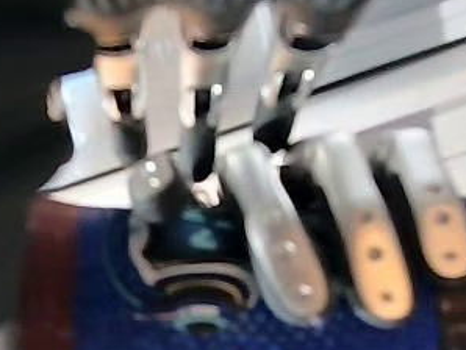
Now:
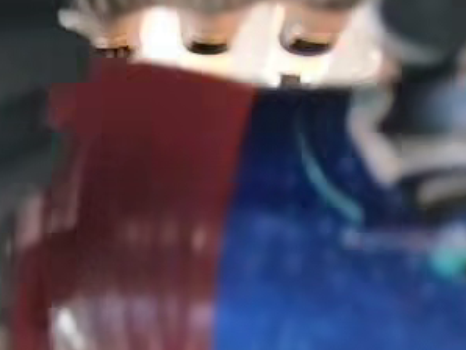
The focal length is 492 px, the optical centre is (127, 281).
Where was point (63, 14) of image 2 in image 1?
on the gripper
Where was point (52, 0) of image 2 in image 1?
on the gripper
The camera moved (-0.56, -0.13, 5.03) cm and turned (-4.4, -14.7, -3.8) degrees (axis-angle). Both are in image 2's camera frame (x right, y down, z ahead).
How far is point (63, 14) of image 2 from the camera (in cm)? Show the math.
In image 1: it moves with the camera, so can't triangulate
Estimated depth ~ 5.3 cm
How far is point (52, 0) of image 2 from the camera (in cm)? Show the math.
In image 1: it moves with the camera, so can't triangulate
Estimated depth ~ 5.1 cm
